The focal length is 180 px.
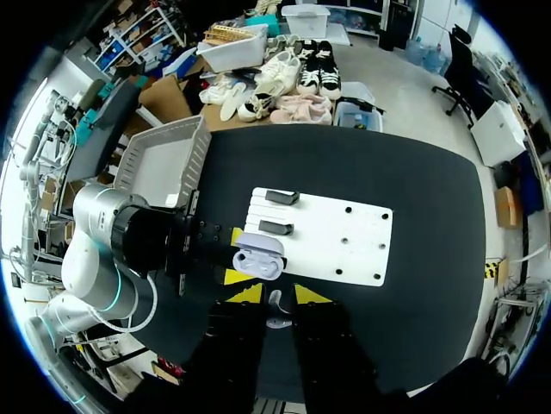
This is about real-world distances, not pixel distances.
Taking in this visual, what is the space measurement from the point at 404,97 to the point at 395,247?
180.3 centimetres

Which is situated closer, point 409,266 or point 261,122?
point 409,266

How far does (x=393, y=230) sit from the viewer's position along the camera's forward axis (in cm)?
32.5

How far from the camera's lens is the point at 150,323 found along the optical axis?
37.3cm

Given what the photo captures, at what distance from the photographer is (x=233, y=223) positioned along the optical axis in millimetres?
386

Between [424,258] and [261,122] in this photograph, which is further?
[261,122]

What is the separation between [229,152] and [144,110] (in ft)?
3.840

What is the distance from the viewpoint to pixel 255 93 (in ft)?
2.035

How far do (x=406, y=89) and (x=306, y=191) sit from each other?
6.558 ft

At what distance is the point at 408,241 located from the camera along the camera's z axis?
1.030 ft

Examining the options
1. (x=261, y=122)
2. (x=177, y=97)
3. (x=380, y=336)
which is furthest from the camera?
(x=177, y=97)

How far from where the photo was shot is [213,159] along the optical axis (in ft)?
1.419

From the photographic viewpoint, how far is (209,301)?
14.15 inches

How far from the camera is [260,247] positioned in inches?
6.46

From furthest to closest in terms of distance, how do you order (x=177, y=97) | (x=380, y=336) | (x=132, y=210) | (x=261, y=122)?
(x=177, y=97), (x=261, y=122), (x=380, y=336), (x=132, y=210)

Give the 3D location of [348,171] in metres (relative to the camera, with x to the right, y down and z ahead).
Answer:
(0.150, -0.099, 0.367)

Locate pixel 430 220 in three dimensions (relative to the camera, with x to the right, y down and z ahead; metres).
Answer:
(0.348, 0.009, 0.311)

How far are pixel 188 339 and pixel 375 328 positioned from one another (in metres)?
0.447

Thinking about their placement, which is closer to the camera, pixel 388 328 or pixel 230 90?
pixel 388 328

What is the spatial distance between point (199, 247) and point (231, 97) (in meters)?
0.839

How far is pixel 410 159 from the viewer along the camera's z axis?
1.134 ft

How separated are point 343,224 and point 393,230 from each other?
4.43 inches

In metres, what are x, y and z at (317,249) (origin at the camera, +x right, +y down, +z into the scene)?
(0.072, 0.063, 0.338)
